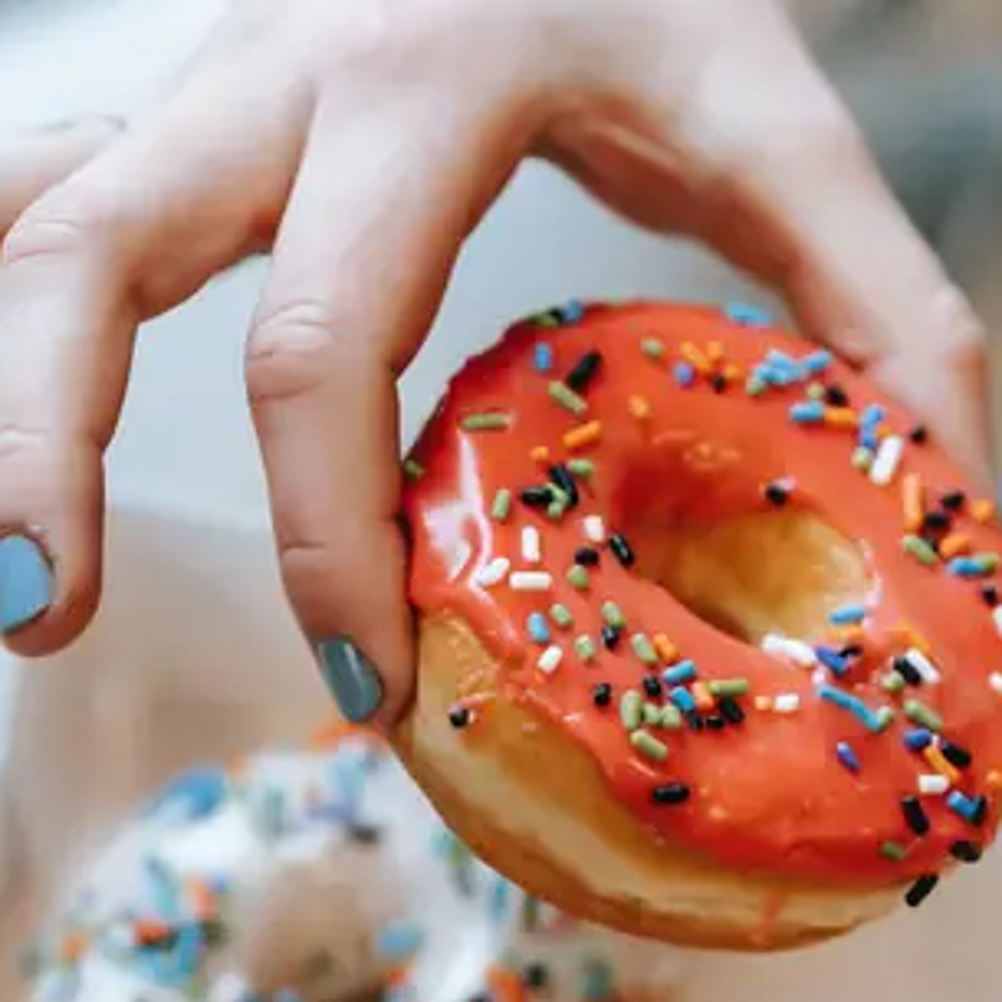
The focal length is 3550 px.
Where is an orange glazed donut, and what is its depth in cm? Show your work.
Position in the image: (711, 632)
Endpoints: (455, 382), (947, 868)
Size in the image = √((947 − 455)² + (868 − 382)²) = 692 px
Physical size ≈ 8.6 cm
Depth = focal length × physical size ÷ size in the image = 3550 × 8.6 ÷ 692 = 44.1 cm
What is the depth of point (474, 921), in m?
0.529
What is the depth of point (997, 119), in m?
0.565
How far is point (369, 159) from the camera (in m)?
0.470
